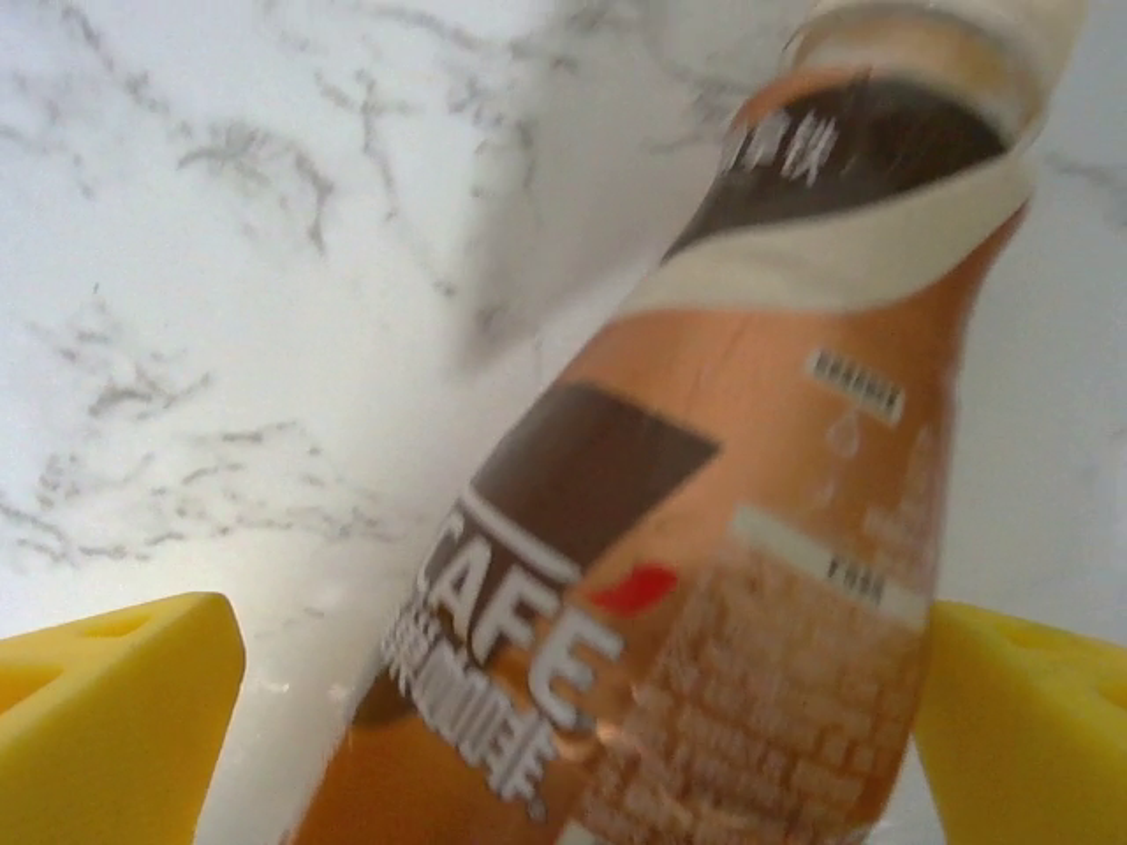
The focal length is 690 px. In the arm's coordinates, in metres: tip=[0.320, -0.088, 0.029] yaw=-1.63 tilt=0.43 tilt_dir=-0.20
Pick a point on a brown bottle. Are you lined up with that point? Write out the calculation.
Brown bottle: at (655, 641)
Going straight down, the gripper lands at: (568, 634)
Offset right in the image ≈ 0.006 m
Offset up in the image ≈ 0.012 m
Image right, in the arm's axes = (cos(yaw), sin(yaw)) = (cos(-1.63), sin(-1.63)) = (-0.059, -0.998)
Image up, in the arm's axes = (-sin(yaw), cos(yaw)) = (0.998, -0.059)
Move = offset right × image right + offset up × image up = 0.006 × (-0.059, -0.998) + 0.012 × (0.998, -0.059) = (0.012, -0.007) m
Goal = tip + move = (0.320, -0.088) + (0.012, -0.007) = (0.332, -0.095) m
Length of the move = √(0.012² + (-0.007)²) = 0.014 m
Lined up (within 0.02 m)? 0.014 < 0.02, so yes
